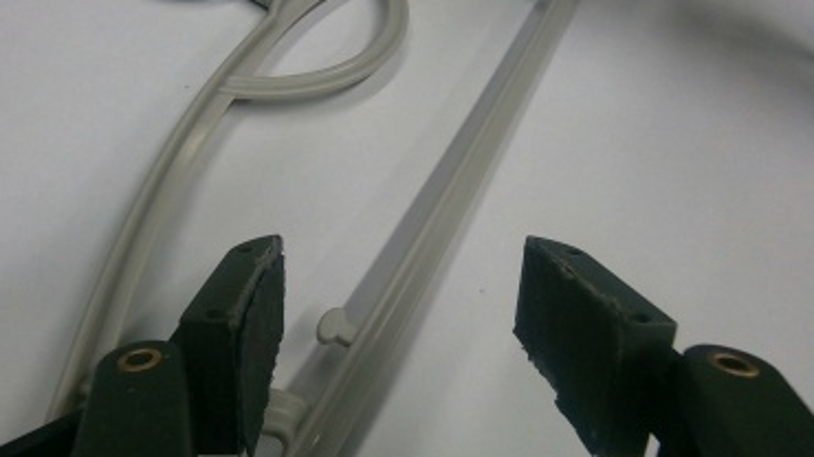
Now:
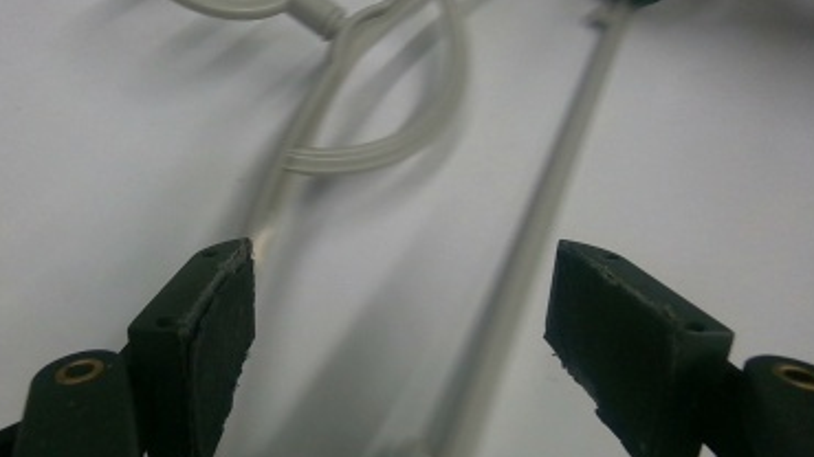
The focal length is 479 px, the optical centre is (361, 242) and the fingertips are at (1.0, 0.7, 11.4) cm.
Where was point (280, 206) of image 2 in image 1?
[217, 120]
